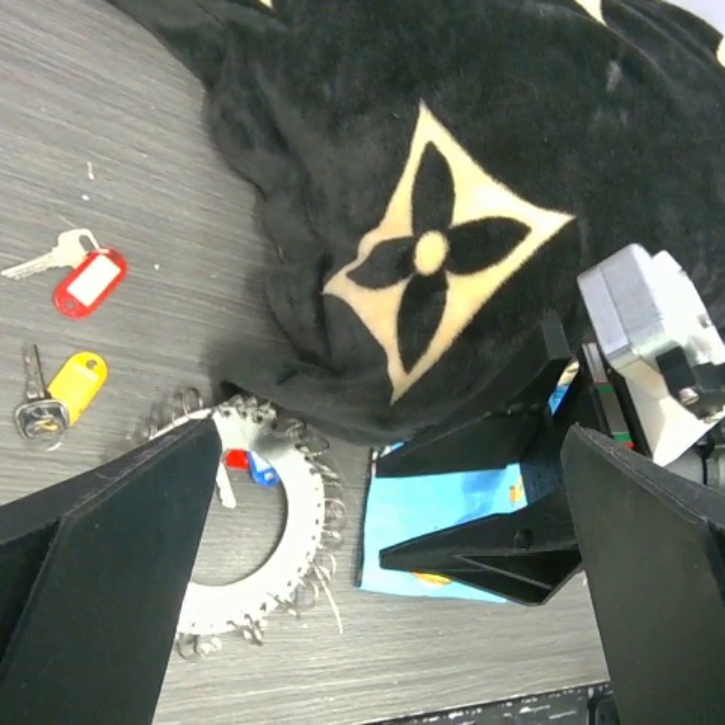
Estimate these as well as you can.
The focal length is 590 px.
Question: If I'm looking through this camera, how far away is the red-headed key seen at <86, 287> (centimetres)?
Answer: 34.4 centimetres.

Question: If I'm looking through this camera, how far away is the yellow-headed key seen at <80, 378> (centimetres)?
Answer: 33.7 centimetres.

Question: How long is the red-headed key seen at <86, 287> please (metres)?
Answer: 0.048 metres.

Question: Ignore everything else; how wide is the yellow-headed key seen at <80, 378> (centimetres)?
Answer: 2.2 centimetres.

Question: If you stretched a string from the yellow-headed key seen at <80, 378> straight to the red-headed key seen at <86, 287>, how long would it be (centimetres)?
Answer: 5.3 centimetres.

